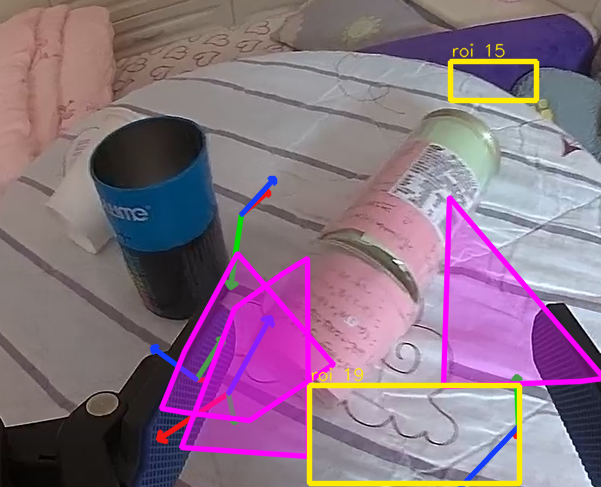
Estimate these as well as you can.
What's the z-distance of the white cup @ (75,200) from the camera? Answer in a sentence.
The z-distance from the camera to the white cup @ (75,200) is 29.8 cm.
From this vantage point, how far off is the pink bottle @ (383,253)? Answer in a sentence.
Relative to the camera, the pink bottle @ (383,253) sits at a depth of 23.0 cm.
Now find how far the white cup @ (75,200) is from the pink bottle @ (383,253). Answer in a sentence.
The actual distance between the pink bottle @ (383,253) and the white cup @ (75,200) is close to 21.2 cm.
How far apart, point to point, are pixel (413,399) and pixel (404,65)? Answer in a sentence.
The direct distance between pixel (413,399) and pixel (404,65) works out to 34.8 cm.
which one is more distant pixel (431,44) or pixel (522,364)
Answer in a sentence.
Between pixel (431,44) and pixel (522,364), the more distant from the lens is pixel (431,44).
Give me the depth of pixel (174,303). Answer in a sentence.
From where the picture was taken, pixel (174,303) is about 27.1 cm away.
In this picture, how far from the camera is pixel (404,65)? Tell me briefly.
Pixel (404,65) appears at a camera distance of 45.3 cm.
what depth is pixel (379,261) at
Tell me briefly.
The distance between the lens and pixel (379,261) is 22.8 cm.
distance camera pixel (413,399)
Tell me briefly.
The scene depth at pixel (413,399) is 23.6 cm.
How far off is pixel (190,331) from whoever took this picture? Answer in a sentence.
Relative to the camera, pixel (190,331) sits at a depth of 10.4 cm.
